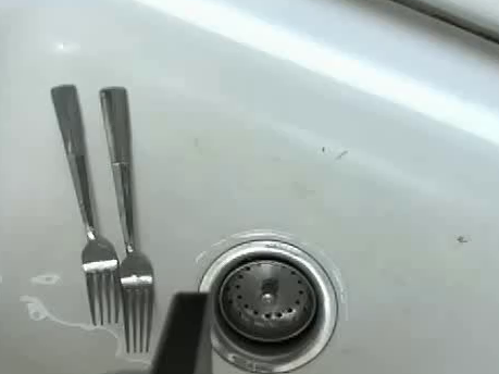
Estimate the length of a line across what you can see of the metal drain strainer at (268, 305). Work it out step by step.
Real size ≈ 7.2 cm
Endpoints: (268, 259), (268, 343)
Size in pixels = 343 − 259 = 84 px
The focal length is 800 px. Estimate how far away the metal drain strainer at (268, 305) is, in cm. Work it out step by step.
Depth = focal length × real size ÷ size in pixels = 800 × 7.2 ÷ 84 = 68.6 cm
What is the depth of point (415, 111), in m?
0.408
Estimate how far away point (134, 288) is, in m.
0.649
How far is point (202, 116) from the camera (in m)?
0.608
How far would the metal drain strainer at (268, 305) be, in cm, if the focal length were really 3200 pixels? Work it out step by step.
Depth = focal length × real size ÷ size in pixels = 3200 × 7.2 ÷ 84 = 274.3 cm
